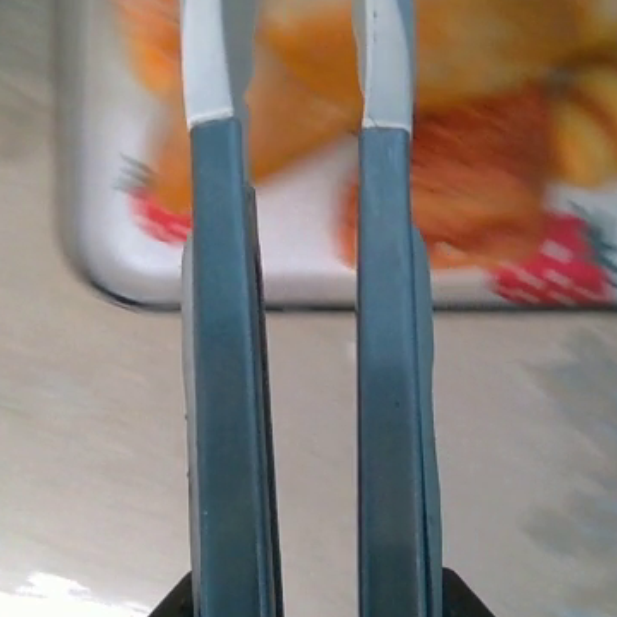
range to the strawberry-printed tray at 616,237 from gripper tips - 14.1 in
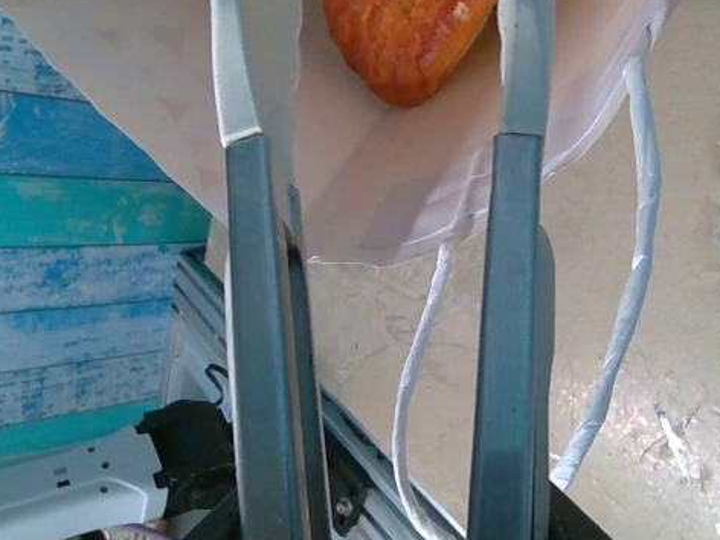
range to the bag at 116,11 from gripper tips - 7.7 in
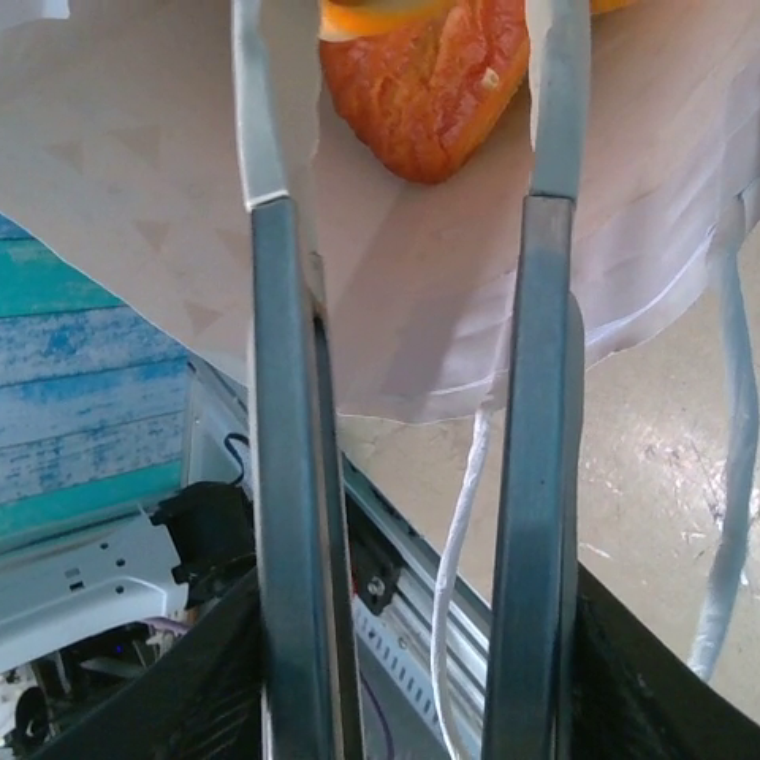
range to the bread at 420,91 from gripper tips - 6.5 in
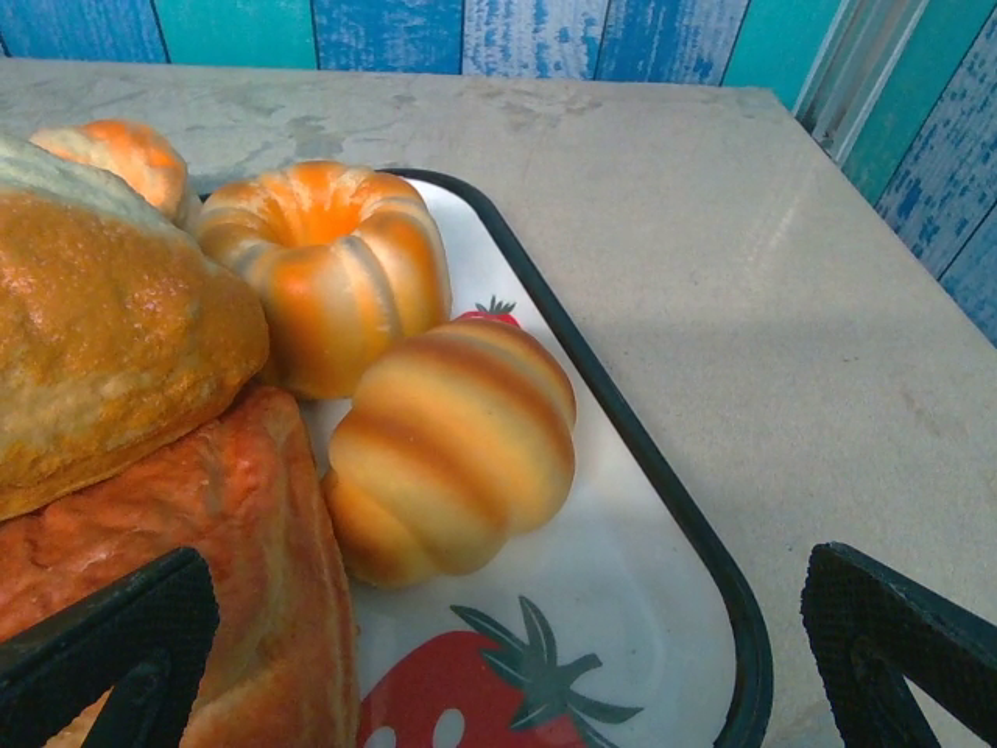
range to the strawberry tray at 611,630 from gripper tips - 3.4 in
